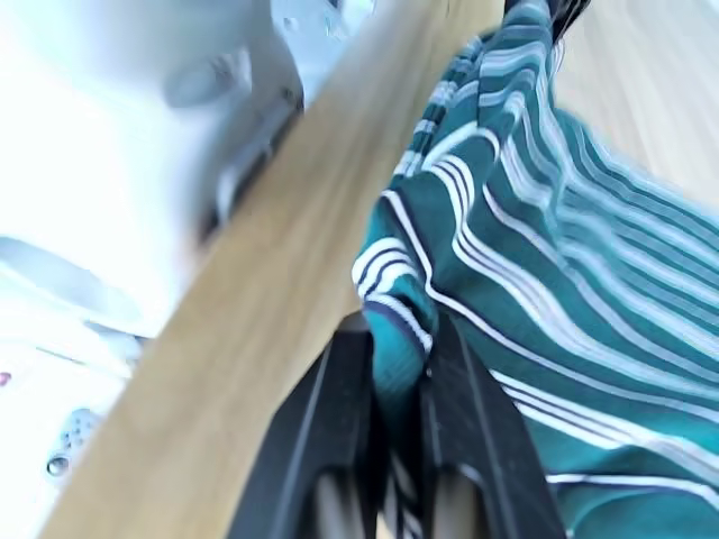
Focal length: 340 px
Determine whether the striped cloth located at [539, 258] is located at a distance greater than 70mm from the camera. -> yes
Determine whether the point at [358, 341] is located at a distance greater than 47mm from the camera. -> yes
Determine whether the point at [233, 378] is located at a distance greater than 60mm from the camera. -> yes
